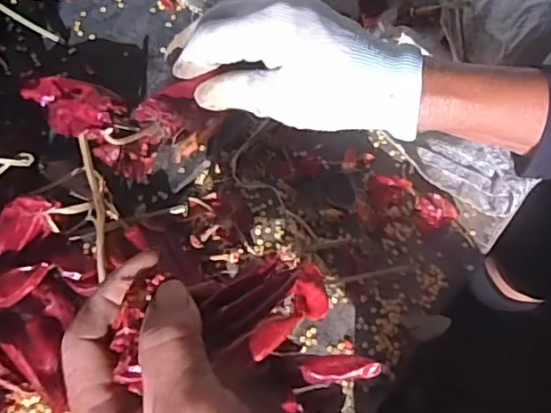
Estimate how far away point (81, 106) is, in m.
0.385
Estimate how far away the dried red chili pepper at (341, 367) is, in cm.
23.9
